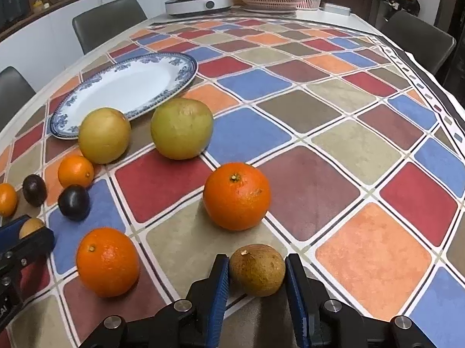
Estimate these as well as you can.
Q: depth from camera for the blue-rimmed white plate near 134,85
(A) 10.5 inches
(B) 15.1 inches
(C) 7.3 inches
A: A
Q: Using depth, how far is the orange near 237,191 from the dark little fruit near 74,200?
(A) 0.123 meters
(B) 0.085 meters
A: A
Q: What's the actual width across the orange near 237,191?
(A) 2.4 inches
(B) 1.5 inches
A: B
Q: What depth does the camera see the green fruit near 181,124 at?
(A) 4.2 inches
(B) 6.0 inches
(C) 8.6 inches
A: B
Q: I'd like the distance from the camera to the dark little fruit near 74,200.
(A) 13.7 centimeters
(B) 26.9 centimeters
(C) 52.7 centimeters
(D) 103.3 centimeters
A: A
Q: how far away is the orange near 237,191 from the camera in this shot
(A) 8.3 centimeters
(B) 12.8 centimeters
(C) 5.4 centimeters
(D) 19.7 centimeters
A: B
